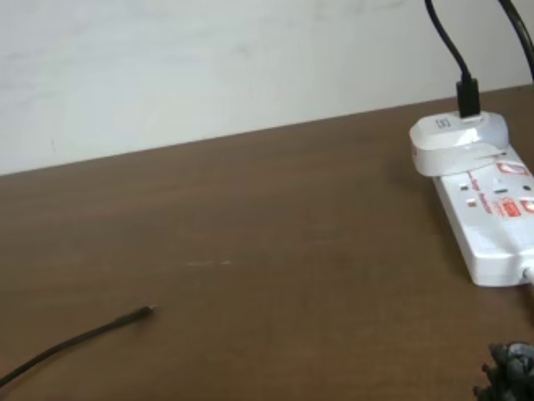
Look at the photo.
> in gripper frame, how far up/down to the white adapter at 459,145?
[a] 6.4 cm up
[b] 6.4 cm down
b
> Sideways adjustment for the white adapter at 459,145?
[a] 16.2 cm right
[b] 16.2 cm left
a
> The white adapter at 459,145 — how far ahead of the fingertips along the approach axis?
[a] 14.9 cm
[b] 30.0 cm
b
